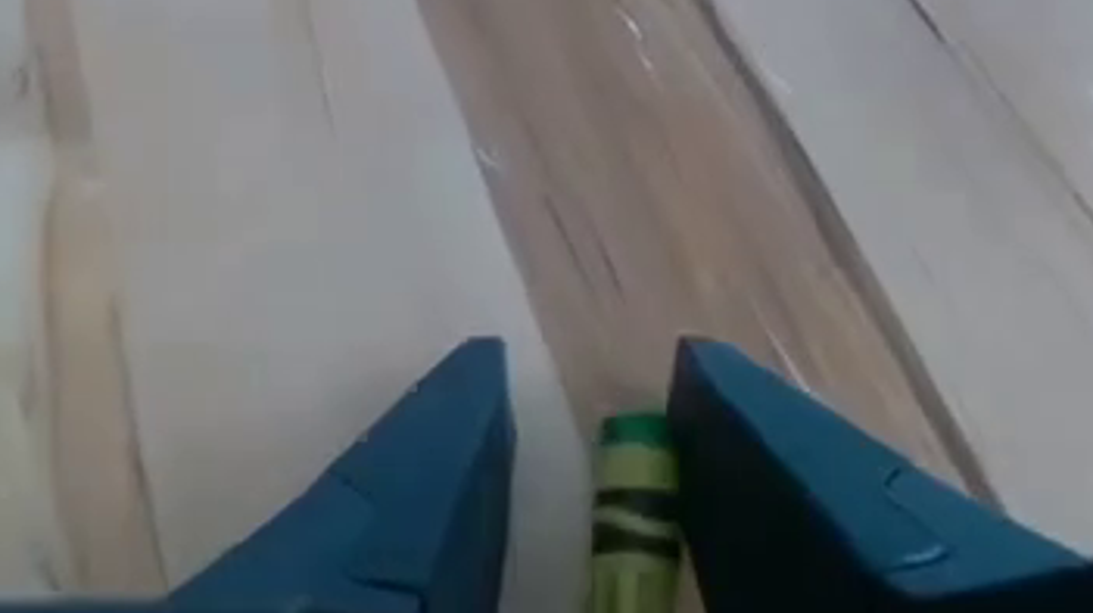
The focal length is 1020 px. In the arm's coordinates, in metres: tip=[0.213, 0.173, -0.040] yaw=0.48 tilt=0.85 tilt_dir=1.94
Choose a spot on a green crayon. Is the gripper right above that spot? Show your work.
Green crayon: at (630, 577)
Where the gripper would land: (584, 383)
Offset right in the image ~ 0.000 m
Offset up in the image ~ -0.022 m
Image right, in the arm's axes = (cos(yaw), sin(yaw)) = (cos(0.48), sin(0.48)) = (0.887, 0.462)
Image up, in the arm's axes = (-sin(yaw), cos(yaw)) = (-0.462, 0.887)
Move = offset right * image right + offset up * image up = 0.000 * (0.887, 0.462) + (-0.022) * (-0.462, 0.887) = (0.010, -0.020) m
Target = tip + move = (0.213, 0.173) + (0.010, -0.020) = (0.223, 0.153) m
Distance to move = sqrt(0.010**2 + (-0.020)**2) = 0.022 m
Lined up (within 0.02 m)? 0.022 >= 0.02, so no
